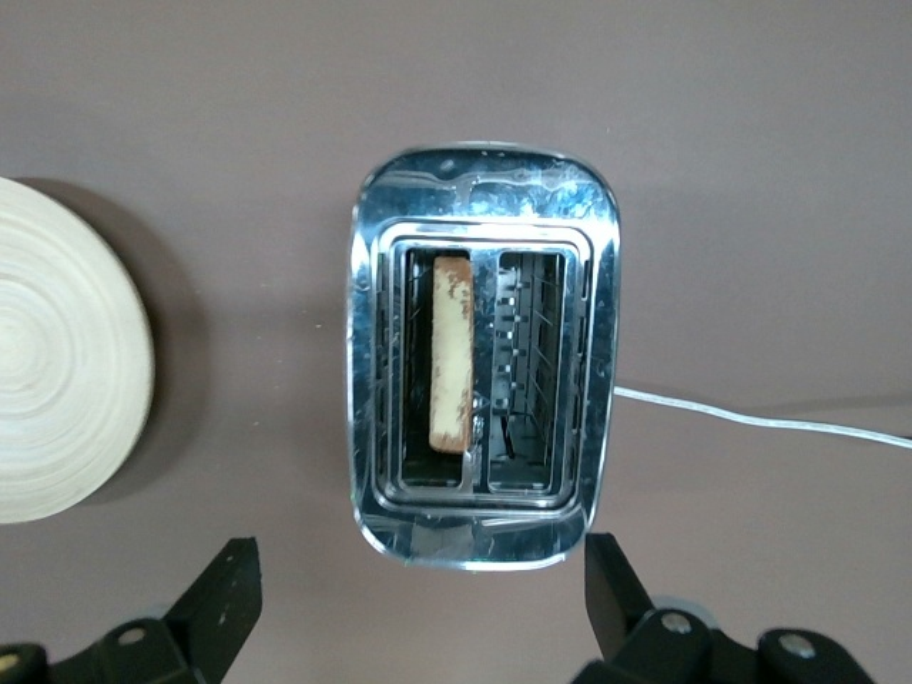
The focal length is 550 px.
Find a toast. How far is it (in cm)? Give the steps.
Position in the image: (452, 352)
Edge pixels: (449, 452), (454, 257)
Span in the image = sqrt((454 - 449)^2 + (452 - 257)^2) = 195 px
True span ≈ 10.3 cm
Depth = focal length * true span / span in the image = 550 * 10.3 / 195 = 29.1 cm
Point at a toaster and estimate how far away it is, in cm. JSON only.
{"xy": [599, 356], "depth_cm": 31.4}
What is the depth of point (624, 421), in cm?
50.1
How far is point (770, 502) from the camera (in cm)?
51.3
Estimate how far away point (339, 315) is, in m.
0.491
